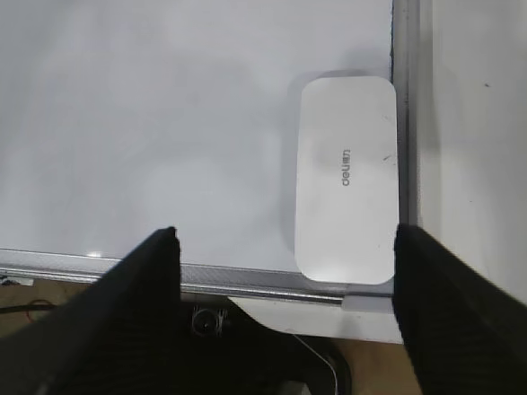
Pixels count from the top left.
Depth reading at the eraser seen at <349, 179>? Use a full sentence.
=> In this image, the depth of the eraser seen at <349, 179> is roughly 261 millimetres.
What is the lateral distance, with direction, from the gripper tips to the eraser seen at <349, 179>? Use a full sentence.
=> Lining my fingers up with the eraser seen at <349, 179> takes a sideways move of 41 millimetres right.
